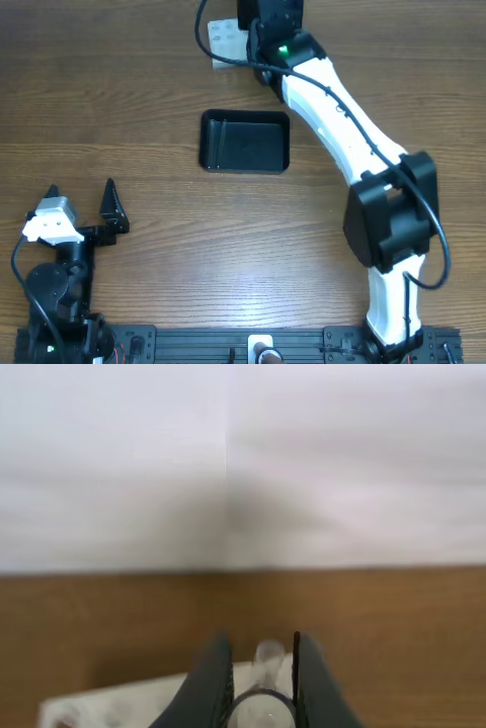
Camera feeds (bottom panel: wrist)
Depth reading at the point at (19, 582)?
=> 15.8 inches
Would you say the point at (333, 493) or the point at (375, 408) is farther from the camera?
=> The point at (333, 493)
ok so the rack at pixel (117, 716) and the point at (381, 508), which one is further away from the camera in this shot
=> The point at (381, 508)
